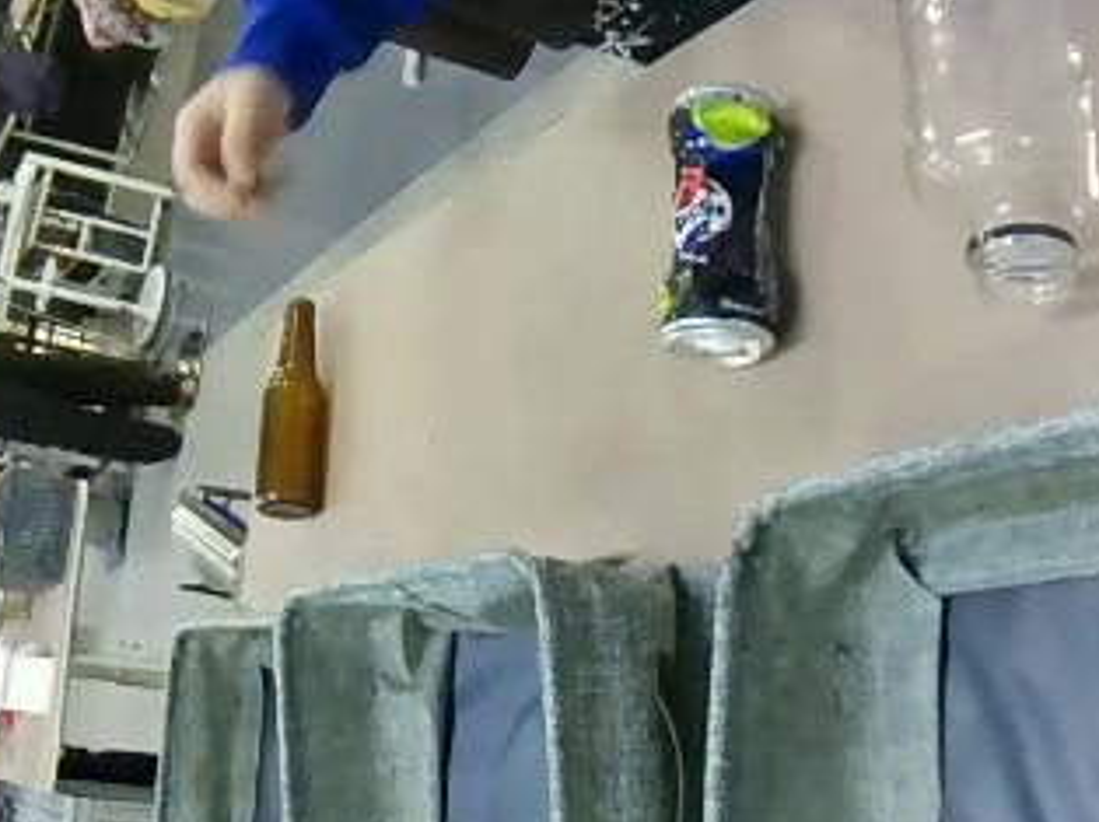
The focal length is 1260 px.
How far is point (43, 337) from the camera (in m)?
5.17
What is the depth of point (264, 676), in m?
1.07
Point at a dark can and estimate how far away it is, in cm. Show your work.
Position in the image: (722, 285)
Edges: (675, 226), (773, 228)
Size in pixels = √((773 − 675)² + (228 − 226)²) = 98 px
Physical size ≈ 4.6 cm
Distance = focal length × physical size / size in pixels = 1260 × 4.6 / 98 = 59.1 cm
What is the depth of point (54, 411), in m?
4.46
